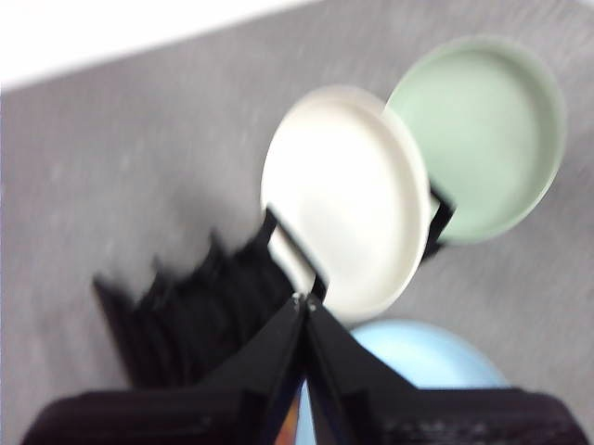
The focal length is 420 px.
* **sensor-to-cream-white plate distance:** 39.7cm.
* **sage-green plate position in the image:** (483,134)
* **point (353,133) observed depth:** 38.0cm.
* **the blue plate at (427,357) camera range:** 40.5cm.
